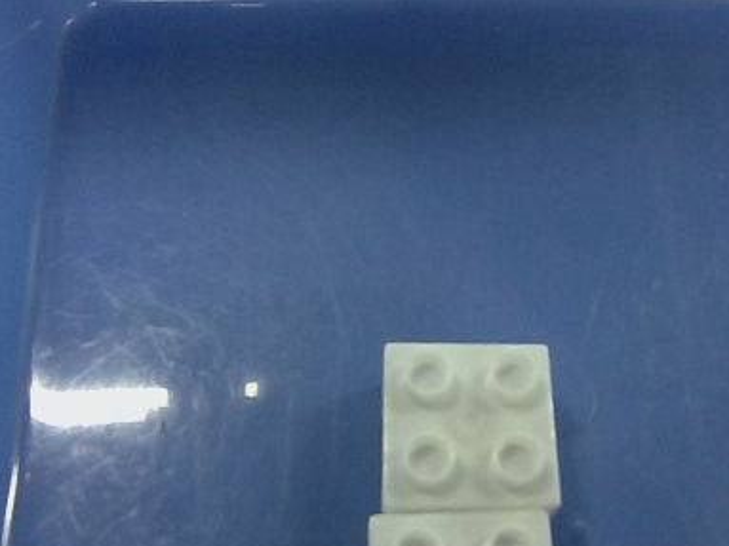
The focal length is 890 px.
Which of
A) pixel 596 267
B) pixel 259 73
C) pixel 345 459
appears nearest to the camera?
pixel 345 459

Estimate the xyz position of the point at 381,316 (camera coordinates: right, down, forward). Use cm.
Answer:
(0.4, 1.0, 19.4)

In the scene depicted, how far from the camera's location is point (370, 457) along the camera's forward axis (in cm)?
17.9

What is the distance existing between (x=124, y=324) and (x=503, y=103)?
10.6 cm

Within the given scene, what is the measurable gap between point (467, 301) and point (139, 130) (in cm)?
8.8

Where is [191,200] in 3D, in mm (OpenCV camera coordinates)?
(-39, -16, 208)

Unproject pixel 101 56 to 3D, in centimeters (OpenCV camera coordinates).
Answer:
(-6.5, -5.4, 22.8)

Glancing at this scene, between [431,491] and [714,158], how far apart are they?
0.12 m

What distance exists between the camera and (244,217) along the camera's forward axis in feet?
0.68

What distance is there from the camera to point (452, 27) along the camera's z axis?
0.771 ft

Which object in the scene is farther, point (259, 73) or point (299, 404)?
point (259, 73)

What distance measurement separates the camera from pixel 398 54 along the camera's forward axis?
0.23 m

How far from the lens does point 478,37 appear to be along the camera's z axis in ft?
0.77

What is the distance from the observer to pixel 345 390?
0.19 metres

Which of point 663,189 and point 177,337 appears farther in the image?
point 663,189

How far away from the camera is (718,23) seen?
23.8 cm

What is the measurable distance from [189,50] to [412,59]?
5.6cm

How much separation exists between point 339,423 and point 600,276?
2.69 inches

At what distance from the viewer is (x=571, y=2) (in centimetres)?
24.0

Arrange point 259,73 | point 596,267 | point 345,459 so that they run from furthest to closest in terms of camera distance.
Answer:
point 259,73, point 596,267, point 345,459

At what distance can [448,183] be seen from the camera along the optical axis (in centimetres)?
21.1

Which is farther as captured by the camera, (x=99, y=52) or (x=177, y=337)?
(x=99, y=52)

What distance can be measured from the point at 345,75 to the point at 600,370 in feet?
0.32
